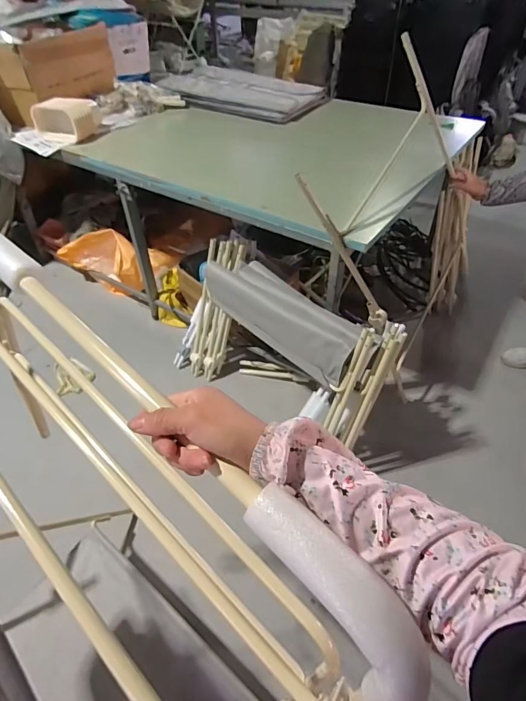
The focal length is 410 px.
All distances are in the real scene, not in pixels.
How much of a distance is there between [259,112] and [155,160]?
0.527m

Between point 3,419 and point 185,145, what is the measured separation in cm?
142.5

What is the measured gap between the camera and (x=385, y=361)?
1.134 m

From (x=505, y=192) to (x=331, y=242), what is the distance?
25.77 inches

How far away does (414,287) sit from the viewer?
6.812 ft

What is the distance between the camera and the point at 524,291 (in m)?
2.161

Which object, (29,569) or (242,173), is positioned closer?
(29,569)

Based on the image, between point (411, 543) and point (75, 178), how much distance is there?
2740mm

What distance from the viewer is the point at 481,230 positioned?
233.5cm

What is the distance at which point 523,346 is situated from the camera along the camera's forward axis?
5.620 ft

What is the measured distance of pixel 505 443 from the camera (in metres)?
1.710

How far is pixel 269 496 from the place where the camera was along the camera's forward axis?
0.283 m

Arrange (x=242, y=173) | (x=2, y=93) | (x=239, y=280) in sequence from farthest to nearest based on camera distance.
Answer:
(x=242, y=173) → (x=2, y=93) → (x=239, y=280)

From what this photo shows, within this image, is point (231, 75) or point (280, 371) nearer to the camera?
point (280, 371)

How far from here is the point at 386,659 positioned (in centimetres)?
24.5

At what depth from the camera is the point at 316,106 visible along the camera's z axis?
71.22 inches

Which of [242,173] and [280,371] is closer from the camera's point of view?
[280,371]

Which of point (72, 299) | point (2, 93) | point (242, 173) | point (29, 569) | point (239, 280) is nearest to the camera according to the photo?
point (29, 569)

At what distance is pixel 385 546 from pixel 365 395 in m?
0.963

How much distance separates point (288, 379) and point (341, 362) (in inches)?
21.24

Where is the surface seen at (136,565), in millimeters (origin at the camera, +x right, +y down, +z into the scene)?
(-337, 570, 1097)

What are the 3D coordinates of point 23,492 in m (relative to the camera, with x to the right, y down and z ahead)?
(-0.820, 0.486, 1.415)

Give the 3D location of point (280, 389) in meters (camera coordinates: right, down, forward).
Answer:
(0.069, 0.157, 1.668)
